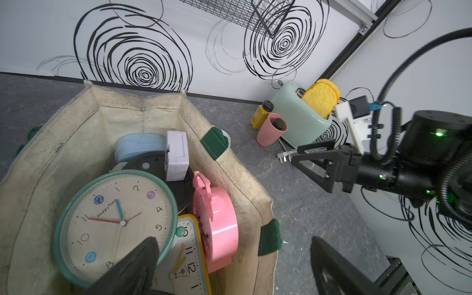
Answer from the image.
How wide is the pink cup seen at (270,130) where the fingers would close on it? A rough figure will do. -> roughly 7 cm
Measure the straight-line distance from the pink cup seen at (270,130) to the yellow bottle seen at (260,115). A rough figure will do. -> roughly 8 cm
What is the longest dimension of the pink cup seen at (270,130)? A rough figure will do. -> roughly 12 cm
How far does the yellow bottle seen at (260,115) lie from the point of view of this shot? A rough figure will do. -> roughly 61 cm
